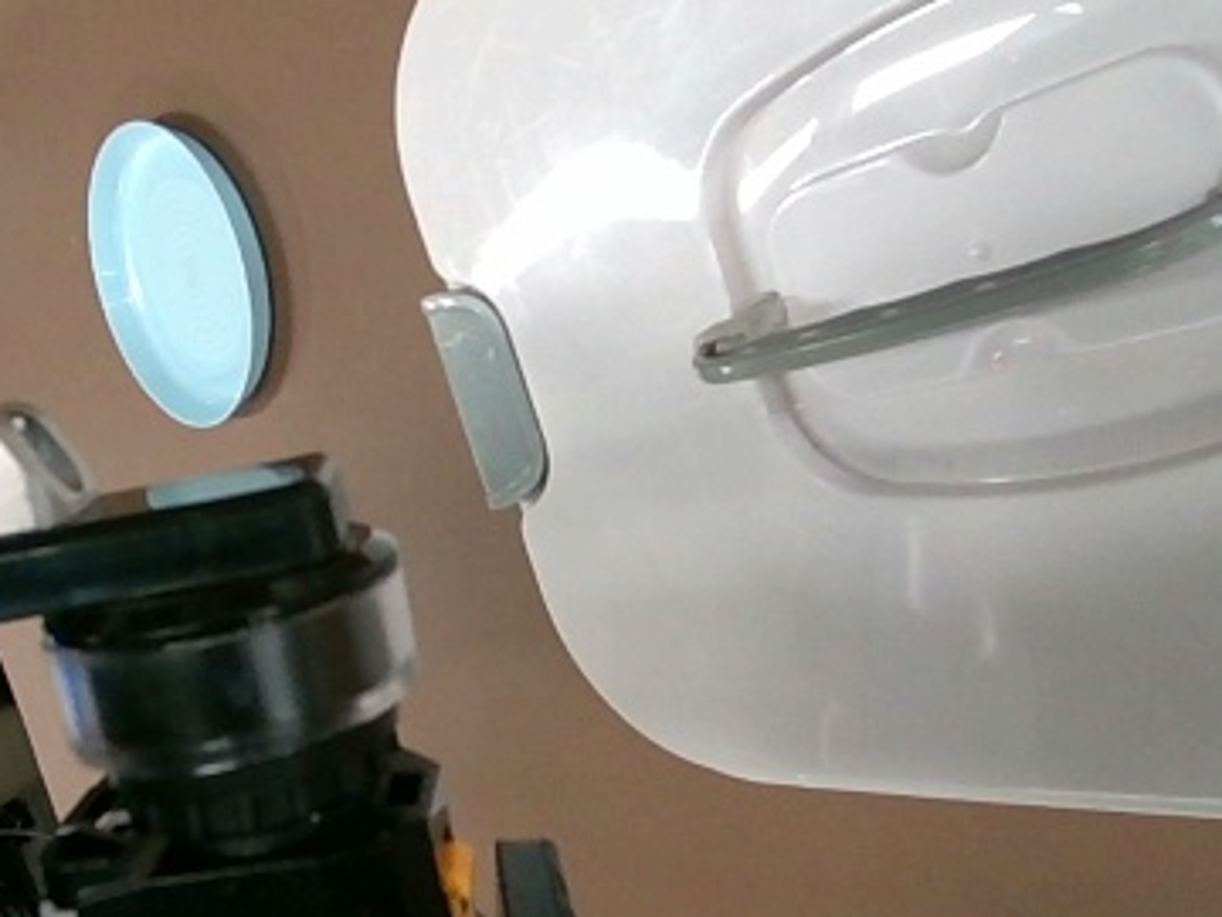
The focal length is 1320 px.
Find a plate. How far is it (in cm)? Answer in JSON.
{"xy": [181, 263], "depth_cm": 76.5}
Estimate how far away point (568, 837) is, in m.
0.66
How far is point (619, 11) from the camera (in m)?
0.30
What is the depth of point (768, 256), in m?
0.29
